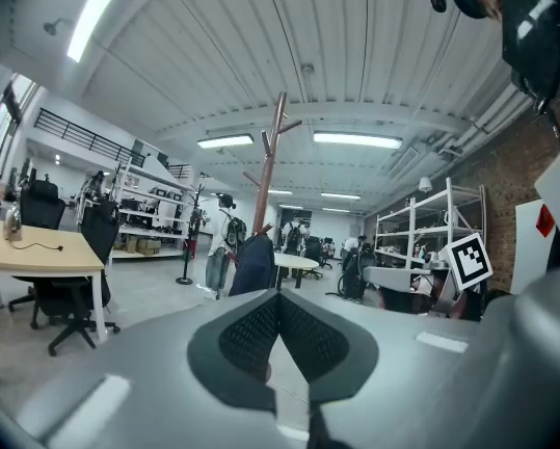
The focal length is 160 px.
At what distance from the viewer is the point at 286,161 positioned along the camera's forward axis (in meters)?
3.667

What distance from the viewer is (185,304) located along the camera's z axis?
5.834ft

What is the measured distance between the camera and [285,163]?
381.0 cm

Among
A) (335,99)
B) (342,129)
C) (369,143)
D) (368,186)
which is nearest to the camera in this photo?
(335,99)

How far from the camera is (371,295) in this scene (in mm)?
3140

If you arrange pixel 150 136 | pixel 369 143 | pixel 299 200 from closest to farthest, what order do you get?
pixel 369 143, pixel 150 136, pixel 299 200

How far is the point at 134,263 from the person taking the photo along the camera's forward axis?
97.08 inches

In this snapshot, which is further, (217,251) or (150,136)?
(150,136)

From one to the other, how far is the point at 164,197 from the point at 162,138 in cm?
132.1

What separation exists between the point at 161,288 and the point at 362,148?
4.137 m

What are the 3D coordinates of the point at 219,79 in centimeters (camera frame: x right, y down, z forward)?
(-74.9, -180.1, 143.0)

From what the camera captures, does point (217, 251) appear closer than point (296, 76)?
No

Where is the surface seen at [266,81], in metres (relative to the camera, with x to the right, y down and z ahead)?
(-0.156, -1.710, 1.461)

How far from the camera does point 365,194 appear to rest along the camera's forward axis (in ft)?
16.170

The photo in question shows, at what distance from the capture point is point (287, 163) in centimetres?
379.7

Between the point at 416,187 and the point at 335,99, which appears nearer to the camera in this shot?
the point at 335,99

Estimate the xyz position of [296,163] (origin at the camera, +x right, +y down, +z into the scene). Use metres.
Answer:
(0.418, -1.512, 3.724)

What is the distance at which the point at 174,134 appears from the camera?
8.213 ft

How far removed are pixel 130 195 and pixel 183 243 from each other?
4.507 metres

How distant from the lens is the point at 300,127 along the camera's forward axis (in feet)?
7.588

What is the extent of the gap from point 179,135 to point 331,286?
15.533 ft

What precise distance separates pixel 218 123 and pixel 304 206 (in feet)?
13.025

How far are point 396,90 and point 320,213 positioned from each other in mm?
4826
